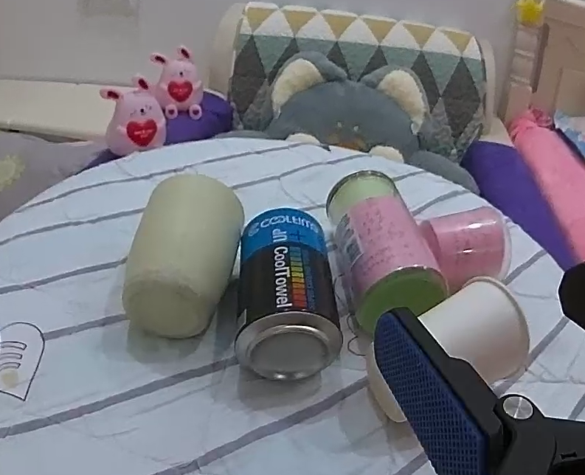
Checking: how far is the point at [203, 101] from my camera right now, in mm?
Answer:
Approx. 1060 mm
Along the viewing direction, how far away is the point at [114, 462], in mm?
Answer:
Approx. 218 mm
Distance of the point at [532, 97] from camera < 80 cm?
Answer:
Nope
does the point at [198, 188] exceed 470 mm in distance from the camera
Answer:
Nope
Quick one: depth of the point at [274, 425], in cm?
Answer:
Approx. 25.8 cm
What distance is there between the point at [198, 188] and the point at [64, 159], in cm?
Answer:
Approx. 88.9 cm
